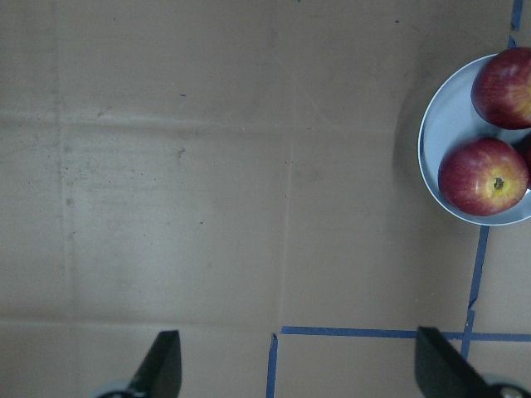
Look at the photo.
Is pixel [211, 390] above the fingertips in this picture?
no
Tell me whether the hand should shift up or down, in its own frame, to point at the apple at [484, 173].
up
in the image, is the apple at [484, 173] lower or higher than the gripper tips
higher
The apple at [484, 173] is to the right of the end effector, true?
yes
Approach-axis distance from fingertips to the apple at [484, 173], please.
roughly 8.2 inches
